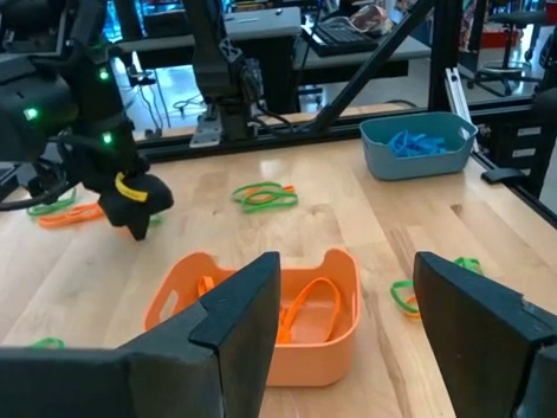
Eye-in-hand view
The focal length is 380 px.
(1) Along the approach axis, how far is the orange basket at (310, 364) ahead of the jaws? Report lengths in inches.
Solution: 4.3
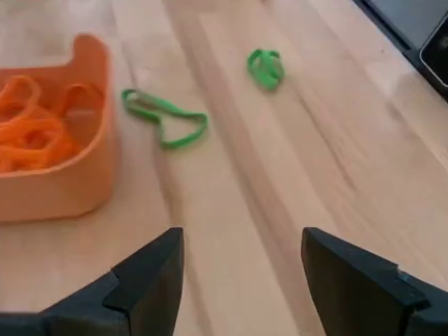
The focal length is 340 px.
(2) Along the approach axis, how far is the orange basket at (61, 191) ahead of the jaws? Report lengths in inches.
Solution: 2.2
